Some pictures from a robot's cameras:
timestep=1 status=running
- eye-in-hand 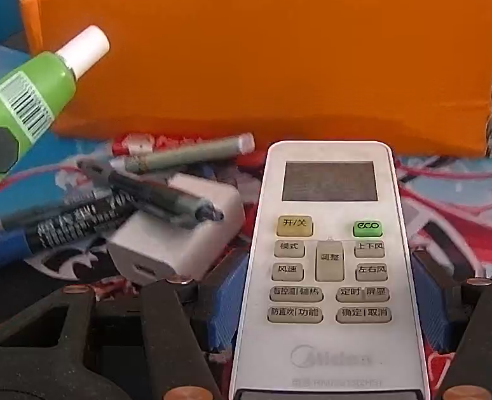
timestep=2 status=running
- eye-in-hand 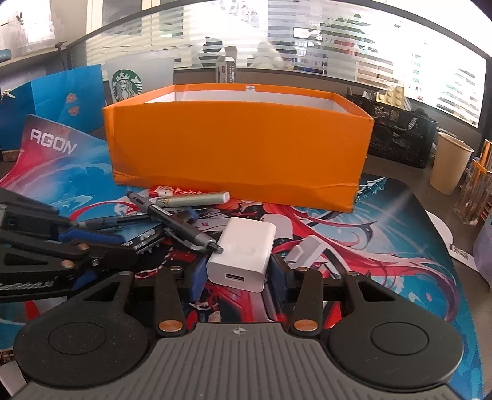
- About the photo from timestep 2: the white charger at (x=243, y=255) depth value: 13.8 centimetres
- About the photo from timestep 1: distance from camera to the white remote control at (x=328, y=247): 13.4 centimetres
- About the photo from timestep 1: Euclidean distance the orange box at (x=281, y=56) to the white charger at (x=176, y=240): 11.0 centimetres
